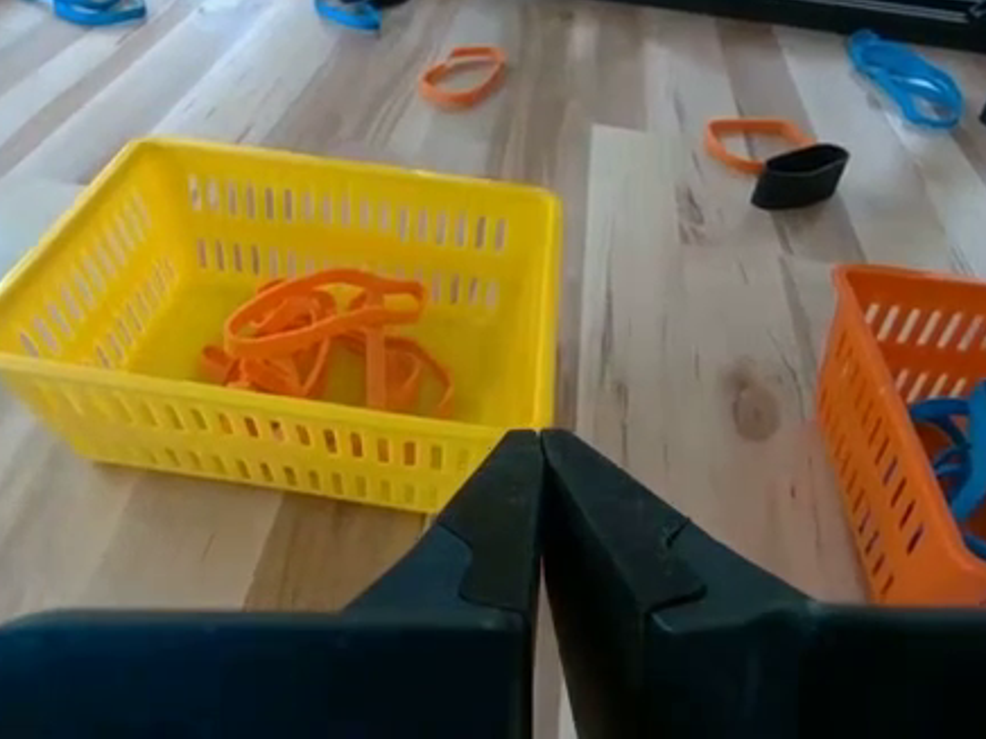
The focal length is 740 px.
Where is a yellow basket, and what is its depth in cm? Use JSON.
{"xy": [204, 218], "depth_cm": 27.0}
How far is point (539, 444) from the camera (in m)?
0.099
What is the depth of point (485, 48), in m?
0.460
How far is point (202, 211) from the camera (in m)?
0.268
